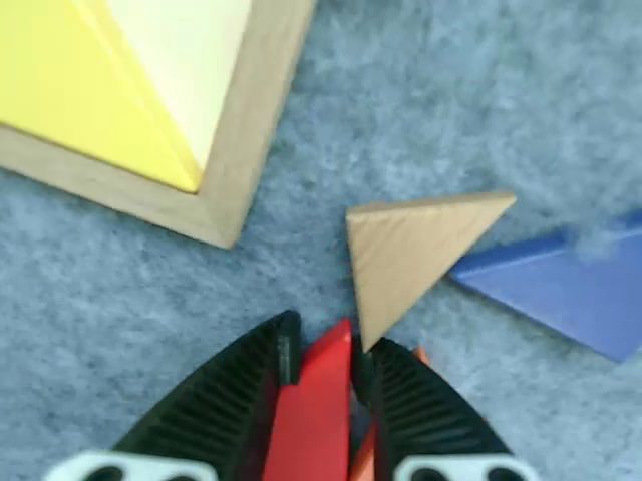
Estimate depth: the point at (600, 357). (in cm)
About 11.4 centimetres
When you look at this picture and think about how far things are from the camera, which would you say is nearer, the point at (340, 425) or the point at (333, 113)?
The point at (333, 113)
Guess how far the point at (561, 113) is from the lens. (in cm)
About 8.8 centimetres
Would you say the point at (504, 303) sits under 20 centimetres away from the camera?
Yes
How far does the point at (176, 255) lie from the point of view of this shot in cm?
About 10.4 centimetres
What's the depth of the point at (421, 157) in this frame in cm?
About 9.2 centimetres
